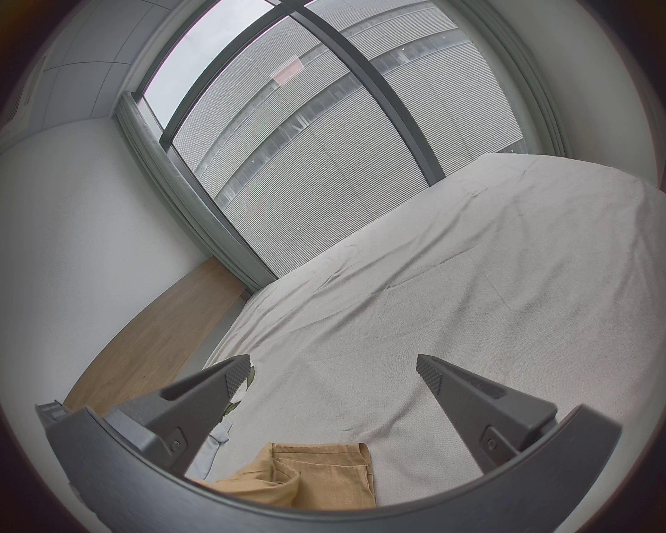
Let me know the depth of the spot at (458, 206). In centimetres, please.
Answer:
51.6 centimetres
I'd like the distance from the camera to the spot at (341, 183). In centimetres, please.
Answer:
106.7 centimetres
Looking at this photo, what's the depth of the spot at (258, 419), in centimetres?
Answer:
33.2 centimetres
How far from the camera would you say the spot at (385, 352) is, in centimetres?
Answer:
30.0 centimetres
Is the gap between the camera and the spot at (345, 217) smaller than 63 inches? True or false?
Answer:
true
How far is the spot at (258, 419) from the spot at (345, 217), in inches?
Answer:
43.6 inches
